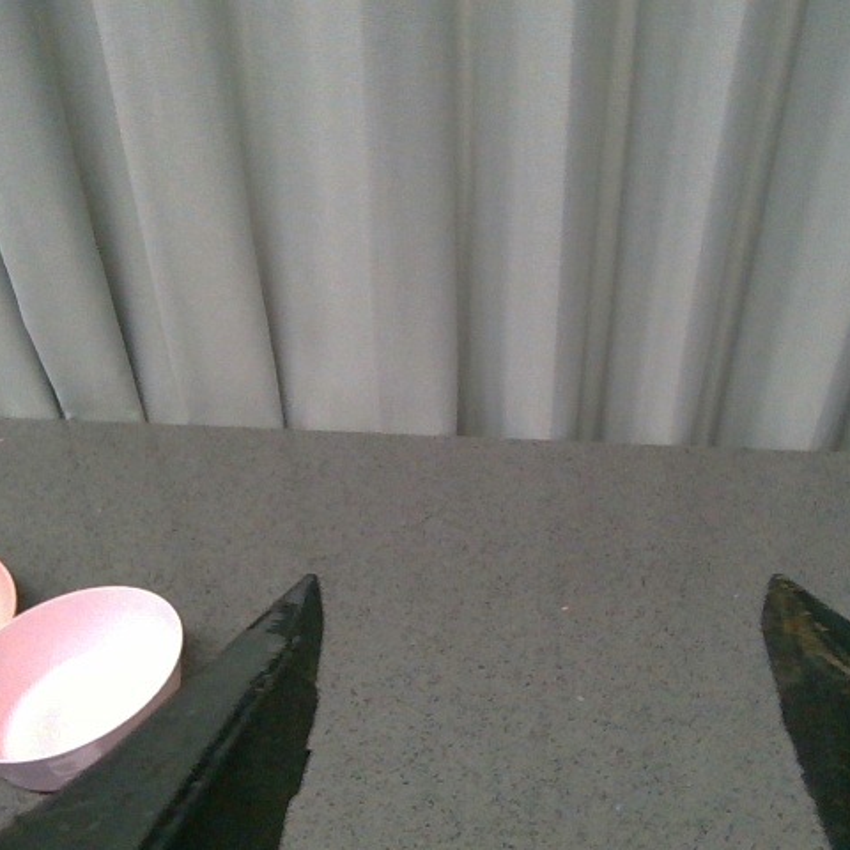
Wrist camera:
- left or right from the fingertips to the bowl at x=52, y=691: left
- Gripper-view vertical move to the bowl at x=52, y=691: down
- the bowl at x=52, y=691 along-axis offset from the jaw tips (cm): 21.1
